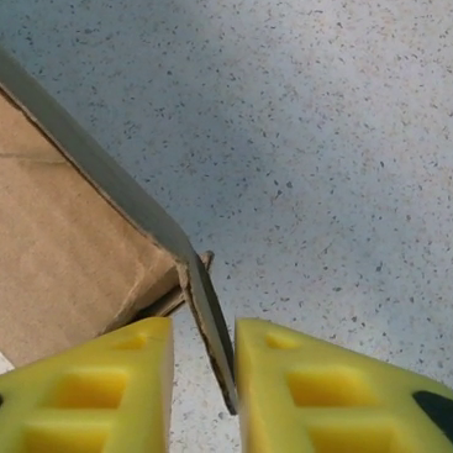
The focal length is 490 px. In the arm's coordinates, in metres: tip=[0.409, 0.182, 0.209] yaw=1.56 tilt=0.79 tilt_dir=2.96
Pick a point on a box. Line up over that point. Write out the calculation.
Box: at (48, 243)
Going straight down, the gripper lands at: (143, 327)
Error right in the image ≈ -0.034 m
Error up in the image ≈ 0.023 m
Image right, in the arm's axes = (cos(yaw), sin(yaw)) = (cos(1.56), sin(1.56)) = (0.011, 1.000)
Image up, in the arm's axes = (-sin(yaw), cos(yaw)) = (-1.000, 0.011)
Move = error right × image right + error up × image up = -0.034 × (0.011, 1.000) + 0.023 × (-1.000, 0.011) = (-0.023, -0.034) m
Target = tip + move = (0.409, 0.182) + (-0.023, -0.034) = (0.386, 0.148) m
Distance to move = √((-0.023)² + (-0.034)²) = 0.041 m
Lined up to begin with (within 0.02 m)? 0.041 ≥ 0.02, so no
